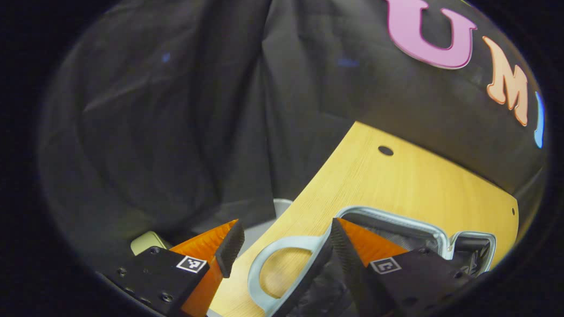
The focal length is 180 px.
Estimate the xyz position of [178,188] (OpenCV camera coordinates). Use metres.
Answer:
(-0.374, 0.127, 0.536)

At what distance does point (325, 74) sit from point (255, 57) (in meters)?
0.244

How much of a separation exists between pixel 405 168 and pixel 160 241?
34.71 inches

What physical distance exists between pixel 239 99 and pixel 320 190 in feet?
1.424

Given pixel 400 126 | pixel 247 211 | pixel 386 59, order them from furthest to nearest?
pixel 247 211 > pixel 400 126 > pixel 386 59

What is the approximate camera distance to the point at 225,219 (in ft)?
2.559

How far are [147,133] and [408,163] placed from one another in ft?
2.417

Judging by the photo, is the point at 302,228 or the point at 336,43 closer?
the point at 302,228

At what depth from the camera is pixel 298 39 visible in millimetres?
441

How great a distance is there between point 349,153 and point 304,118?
304 millimetres

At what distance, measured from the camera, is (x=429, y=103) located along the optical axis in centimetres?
35.6

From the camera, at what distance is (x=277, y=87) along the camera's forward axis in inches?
23.56

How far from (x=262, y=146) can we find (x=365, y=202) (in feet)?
1.677

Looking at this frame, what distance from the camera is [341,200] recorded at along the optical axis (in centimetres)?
30.7

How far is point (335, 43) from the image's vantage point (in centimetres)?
40.1

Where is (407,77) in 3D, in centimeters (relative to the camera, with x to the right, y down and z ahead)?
(36.8, -26.8, 35.5)

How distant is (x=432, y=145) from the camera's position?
428mm

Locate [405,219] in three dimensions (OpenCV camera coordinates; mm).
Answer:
(184, 107, 197)

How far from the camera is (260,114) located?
0.633 metres

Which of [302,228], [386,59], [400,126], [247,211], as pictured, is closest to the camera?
[302,228]

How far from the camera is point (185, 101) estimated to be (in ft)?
1.354

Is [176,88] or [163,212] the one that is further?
[163,212]

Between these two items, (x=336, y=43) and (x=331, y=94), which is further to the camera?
(x=331, y=94)
